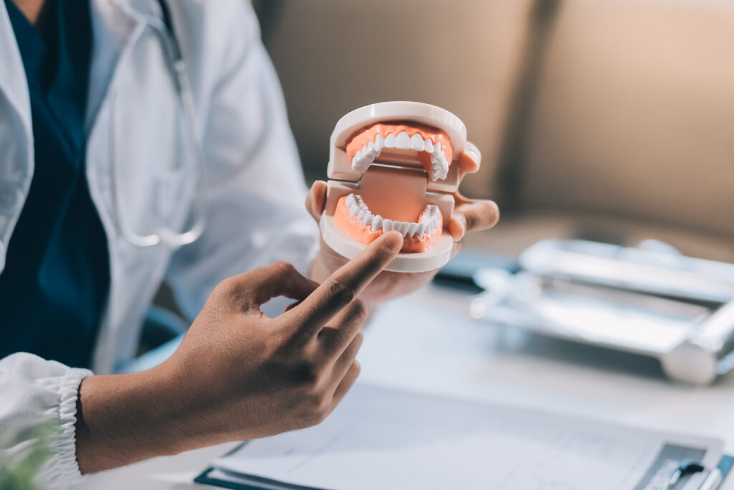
1. The dental jaw model located at (396, 181) — how wide is it in reality?
0.066 m.
2. Between the white plastic base of model located at (399, 261) and the dental jaw model located at (396, 181), how far is it?
0.049 m.
3. what length is the white plastic base of model located at (399, 261)
0.066 m.
